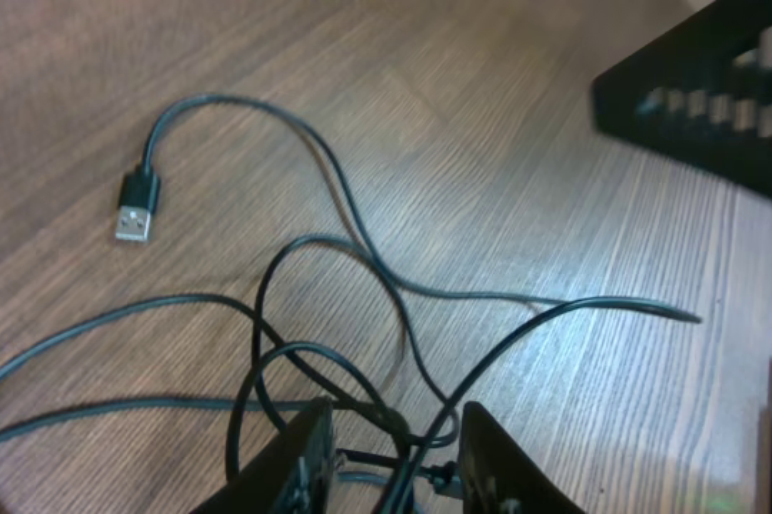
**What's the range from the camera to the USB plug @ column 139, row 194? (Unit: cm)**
20

